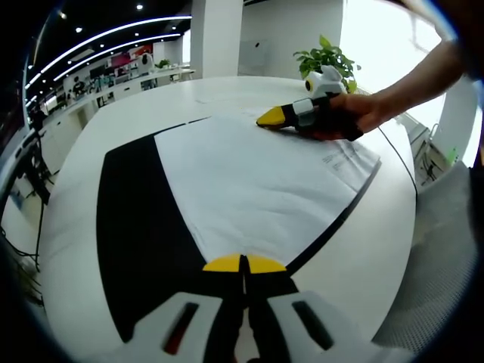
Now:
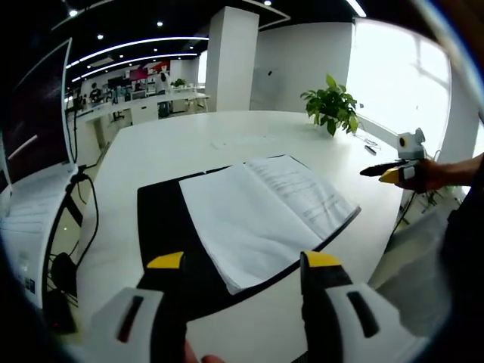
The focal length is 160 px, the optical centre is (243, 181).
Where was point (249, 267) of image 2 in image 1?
[258, 238]
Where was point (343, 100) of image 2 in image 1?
[339, 61]
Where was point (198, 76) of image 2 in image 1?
[182, 55]
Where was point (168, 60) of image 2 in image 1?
[150, 43]
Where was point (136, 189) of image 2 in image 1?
[105, 153]
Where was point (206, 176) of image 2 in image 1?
[187, 126]
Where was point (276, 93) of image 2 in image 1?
[265, 64]
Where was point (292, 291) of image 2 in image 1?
[332, 272]
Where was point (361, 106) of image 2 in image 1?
[359, 68]
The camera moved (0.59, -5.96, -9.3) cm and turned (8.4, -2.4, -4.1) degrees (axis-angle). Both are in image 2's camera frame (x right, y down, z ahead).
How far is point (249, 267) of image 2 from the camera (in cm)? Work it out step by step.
Match in image 1: (258, 238)
Lens distortion: too large to triangulate
Depth ≈ 21.6 cm
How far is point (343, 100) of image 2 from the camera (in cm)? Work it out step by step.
Match in image 1: (339, 61)
Lens distortion: too large to triangulate
Depth ≈ 72.6 cm
